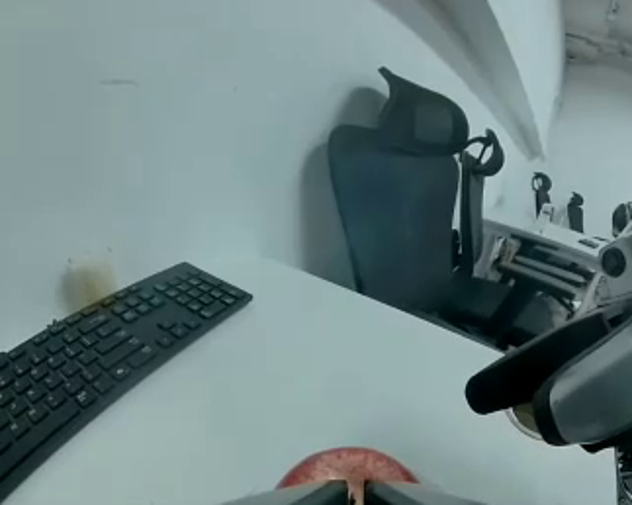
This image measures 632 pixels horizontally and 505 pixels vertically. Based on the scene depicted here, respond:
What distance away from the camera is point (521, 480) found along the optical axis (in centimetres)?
14.6

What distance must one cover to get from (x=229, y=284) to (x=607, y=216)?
16.334ft

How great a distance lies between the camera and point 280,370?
0.276m

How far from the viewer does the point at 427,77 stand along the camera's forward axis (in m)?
0.895

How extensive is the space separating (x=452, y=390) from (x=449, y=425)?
53 mm

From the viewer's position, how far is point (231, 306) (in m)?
0.362

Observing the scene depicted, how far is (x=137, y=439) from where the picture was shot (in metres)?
0.187

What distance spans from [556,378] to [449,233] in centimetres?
91.0

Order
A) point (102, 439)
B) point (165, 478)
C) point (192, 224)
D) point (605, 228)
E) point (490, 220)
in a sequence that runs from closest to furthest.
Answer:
point (165, 478), point (102, 439), point (192, 224), point (490, 220), point (605, 228)

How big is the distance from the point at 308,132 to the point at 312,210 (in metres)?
0.162

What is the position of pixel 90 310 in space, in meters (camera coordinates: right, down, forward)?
(-0.251, 0.049, 0.294)

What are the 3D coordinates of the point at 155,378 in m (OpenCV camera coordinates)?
(-0.156, 0.110, 0.251)

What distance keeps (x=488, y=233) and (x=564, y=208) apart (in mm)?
3514

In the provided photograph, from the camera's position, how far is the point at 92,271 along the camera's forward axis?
0.355 metres

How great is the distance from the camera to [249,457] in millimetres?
180

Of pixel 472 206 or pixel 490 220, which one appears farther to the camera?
pixel 490 220

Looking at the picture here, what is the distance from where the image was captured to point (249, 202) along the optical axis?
0.545m

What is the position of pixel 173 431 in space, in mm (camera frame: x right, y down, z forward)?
(-119, 133, 198)

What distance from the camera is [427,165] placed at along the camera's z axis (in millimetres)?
797

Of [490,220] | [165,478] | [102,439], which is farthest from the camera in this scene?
[490,220]

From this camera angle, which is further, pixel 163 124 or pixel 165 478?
pixel 163 124

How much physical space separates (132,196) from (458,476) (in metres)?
0.486

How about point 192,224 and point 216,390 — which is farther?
point 192,224
